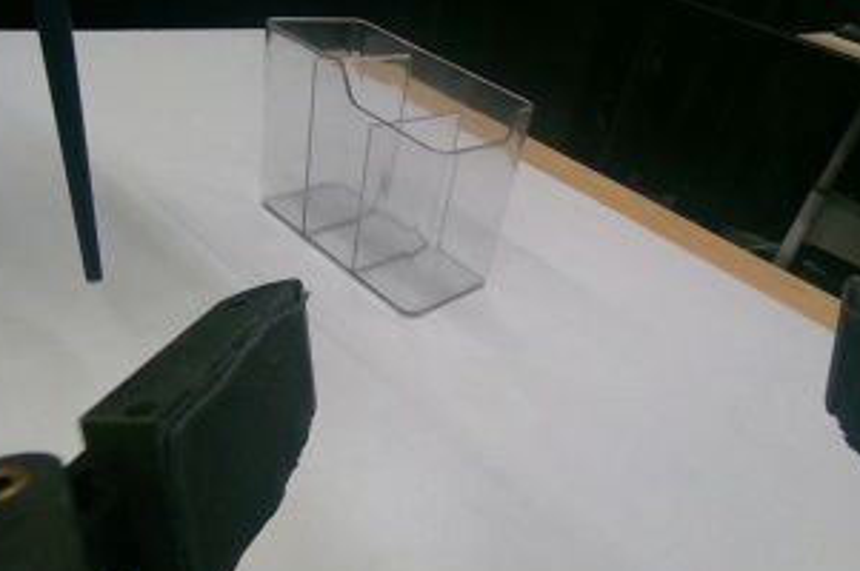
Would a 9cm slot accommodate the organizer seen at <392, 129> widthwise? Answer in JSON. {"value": false}
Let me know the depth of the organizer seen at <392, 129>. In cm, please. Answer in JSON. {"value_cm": 26.3}
